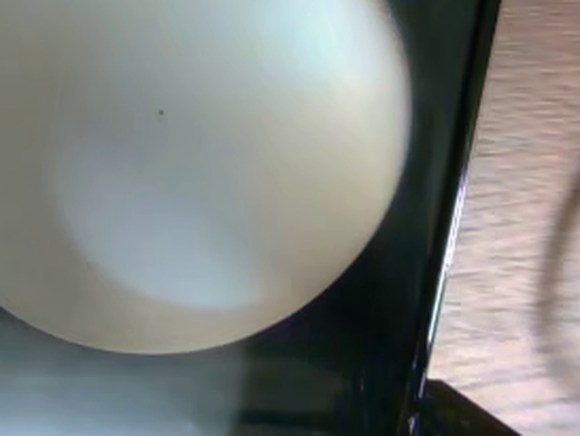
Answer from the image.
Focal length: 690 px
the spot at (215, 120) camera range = 76 mm
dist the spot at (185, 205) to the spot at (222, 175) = 5 mm
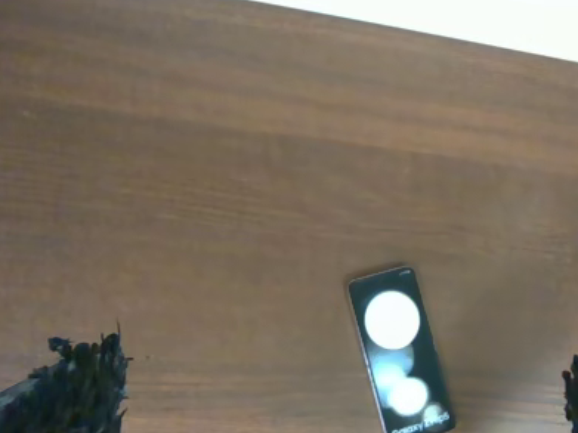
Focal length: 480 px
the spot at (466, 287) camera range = 484 mm
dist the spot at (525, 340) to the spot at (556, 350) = 37 mm
